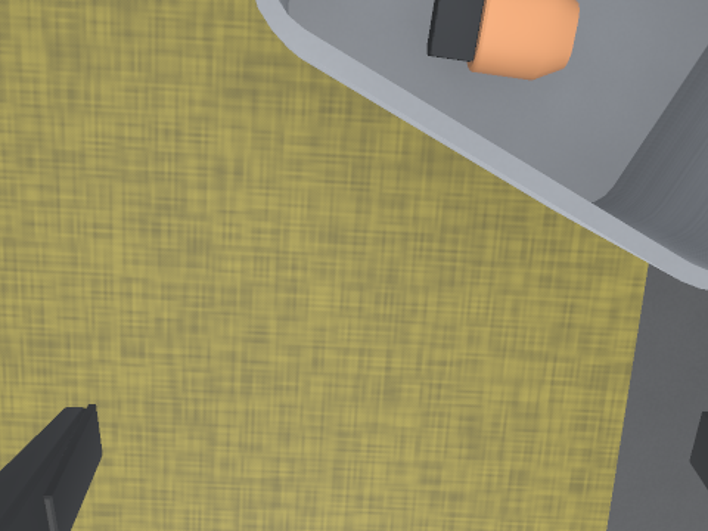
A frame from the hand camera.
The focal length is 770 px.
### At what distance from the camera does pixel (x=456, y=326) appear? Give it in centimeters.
19.1 centimeters

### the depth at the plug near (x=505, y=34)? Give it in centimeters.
15.9 centimeters

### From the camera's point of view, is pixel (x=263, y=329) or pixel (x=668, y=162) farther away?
pixel (x=263, y=329)

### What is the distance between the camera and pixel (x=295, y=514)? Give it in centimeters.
20.1 centimeters

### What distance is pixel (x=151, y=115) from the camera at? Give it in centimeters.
17.5 centimeters

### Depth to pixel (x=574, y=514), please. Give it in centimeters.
20.5 centimeters

